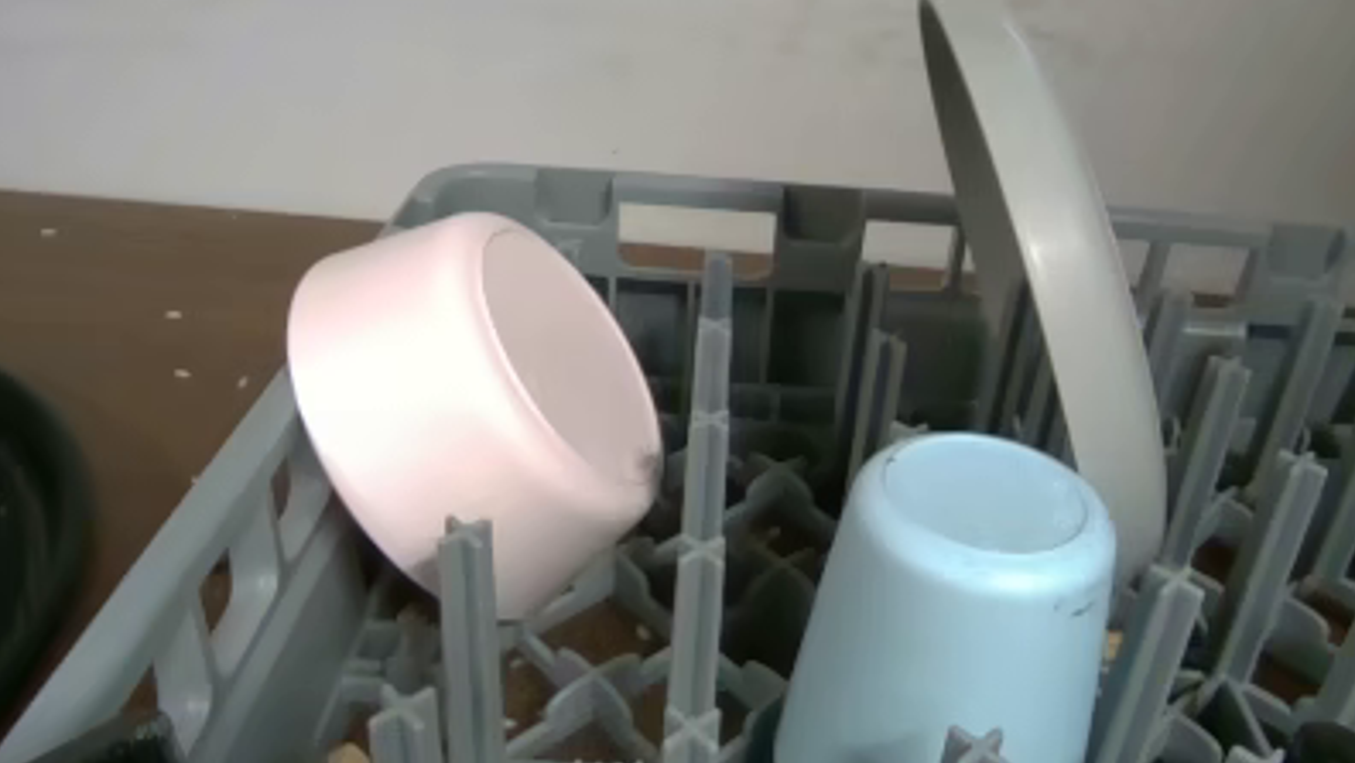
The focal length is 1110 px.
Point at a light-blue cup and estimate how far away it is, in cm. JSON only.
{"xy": [956, 624], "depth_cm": 22.3}
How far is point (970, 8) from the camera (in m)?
0.282
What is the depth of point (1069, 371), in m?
0.247
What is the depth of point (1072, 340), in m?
0.247
